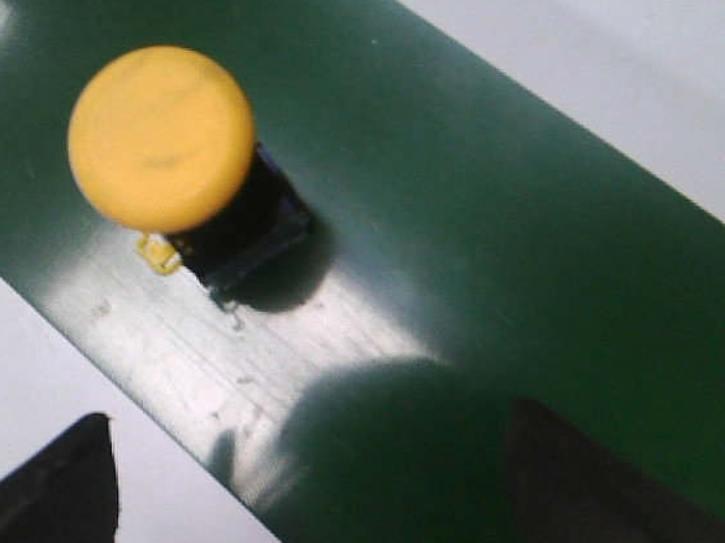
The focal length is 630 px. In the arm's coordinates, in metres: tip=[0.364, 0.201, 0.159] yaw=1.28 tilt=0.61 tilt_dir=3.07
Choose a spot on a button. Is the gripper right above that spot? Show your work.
Button: at (163, 139)
Going straight down, the gripper lands at: (351, 447)
Gap right in the picture ≈ -0.023 m
Gap up in the picture ≈ 0.056 m
Picture right, in the arm's axes = (cos(yaw), sin(yaw)) = (cos(1.28), sin(1.28)) = (0.287, 0.958)
Picture up, in the arm's axes = (-sin(yaw), cos(yaw)) = (-0.958, 0.287)
Move = gap right * picture right + gap up * picture up = -0.023 * (0.287, 0.958) + 0.056 * (-0.958, 0.287) = (-0.060, -0.006) m
Target = tip + move = (0.364, 0.201) + (-0.060, -0.006) = (0.304, 0.195) m
Distance to move = sqrt((-0.060)^2 + (-0.006)^2) = 0.060 m
Lined up (within 0.02 m)? 0.060 >= 0.02, so no
